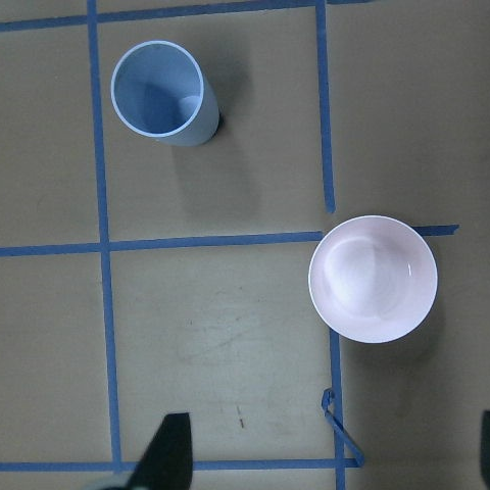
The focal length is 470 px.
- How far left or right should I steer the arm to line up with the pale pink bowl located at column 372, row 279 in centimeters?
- The off-center distance of the pale pink bowl from the gripper centerline is 5.9 centimeters to the right.
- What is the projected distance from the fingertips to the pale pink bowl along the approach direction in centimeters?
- The along-axis distance from the fingertips to the pale pink bowl works out to 32.3 centimeters.
